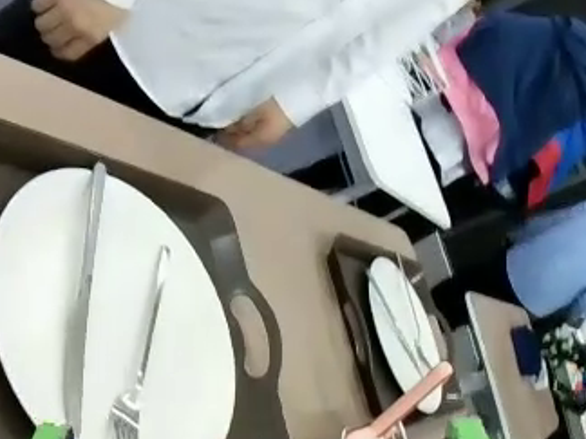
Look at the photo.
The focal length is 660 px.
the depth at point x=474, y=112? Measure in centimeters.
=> Maybe 199.1 cm.
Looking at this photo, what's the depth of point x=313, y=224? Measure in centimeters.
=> I'd estimate 92.2 cm.
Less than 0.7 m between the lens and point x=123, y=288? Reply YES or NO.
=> YES
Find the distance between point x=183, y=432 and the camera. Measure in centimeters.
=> Roughly 48.9 cm.
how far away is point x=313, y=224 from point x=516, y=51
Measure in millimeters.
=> About 1330 mm, straight-line.
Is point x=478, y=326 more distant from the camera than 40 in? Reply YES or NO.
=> YES
